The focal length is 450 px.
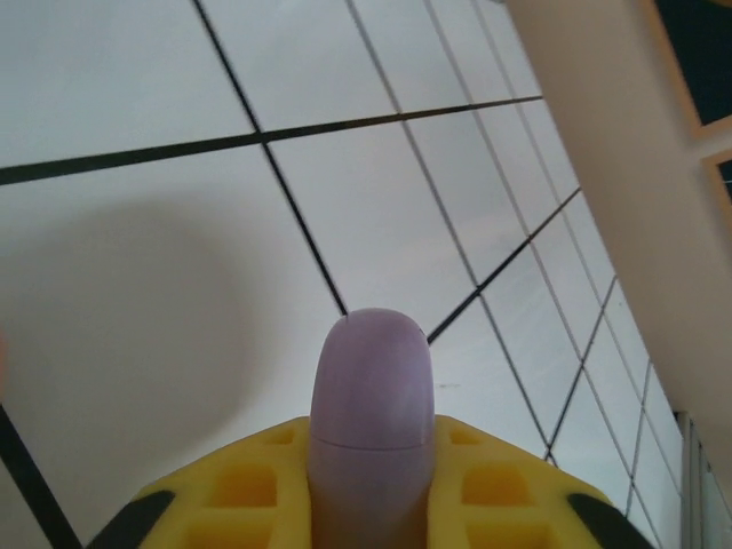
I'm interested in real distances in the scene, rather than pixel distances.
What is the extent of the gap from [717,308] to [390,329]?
573 mm

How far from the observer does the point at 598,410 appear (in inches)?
12.89

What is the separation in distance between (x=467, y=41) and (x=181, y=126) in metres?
0.276

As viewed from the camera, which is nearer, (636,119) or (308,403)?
(308,403)

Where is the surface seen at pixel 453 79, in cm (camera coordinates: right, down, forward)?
(5.9, -13.1, 29.8)

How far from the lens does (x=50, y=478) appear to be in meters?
0.091

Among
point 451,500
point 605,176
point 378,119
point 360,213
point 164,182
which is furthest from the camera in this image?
point 605,176

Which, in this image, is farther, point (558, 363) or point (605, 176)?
point (605, 176)

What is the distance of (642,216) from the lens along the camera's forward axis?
0.508 metres

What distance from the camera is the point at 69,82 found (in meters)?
0.115

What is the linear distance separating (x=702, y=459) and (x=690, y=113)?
401mm

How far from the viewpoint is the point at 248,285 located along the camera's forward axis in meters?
0.138

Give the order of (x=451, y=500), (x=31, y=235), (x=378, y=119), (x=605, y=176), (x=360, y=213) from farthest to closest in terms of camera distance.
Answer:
(x=605, y=176) → (x=378, y=119) → (x=360, y=213) → (x=31, y=235) → (x=451, y=500)

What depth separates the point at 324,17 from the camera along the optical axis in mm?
207

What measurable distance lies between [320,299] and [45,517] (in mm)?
93

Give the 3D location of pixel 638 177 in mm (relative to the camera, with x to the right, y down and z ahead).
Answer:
(305, -110, 497)

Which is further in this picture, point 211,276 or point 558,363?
point 558,363

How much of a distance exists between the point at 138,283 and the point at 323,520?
7.7 centimetres

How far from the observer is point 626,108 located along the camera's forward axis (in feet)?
1.582

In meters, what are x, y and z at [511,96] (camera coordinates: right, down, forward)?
(0.125, -0.153, 0.381)

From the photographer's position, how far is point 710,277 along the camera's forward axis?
49.2 cm

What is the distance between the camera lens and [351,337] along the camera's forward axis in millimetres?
76

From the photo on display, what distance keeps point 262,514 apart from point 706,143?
56.3cm
